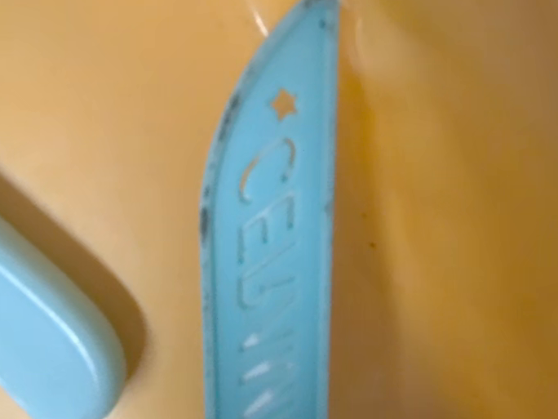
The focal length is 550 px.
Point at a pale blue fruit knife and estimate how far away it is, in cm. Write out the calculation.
Pixel: (245, 236)
Endpoints: (205, 350), (328, 353)
Size in pixels = √((328 - 205)² + (353 - 350)²) = 123 px
Physical size ≈ 1.9 cm
Distance from the camera = focal length × physical size / size in pixels = 550 × 1.9 / 123 = 8.5 cm
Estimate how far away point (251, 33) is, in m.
0.101
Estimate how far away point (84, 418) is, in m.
0.102
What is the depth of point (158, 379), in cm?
11.1
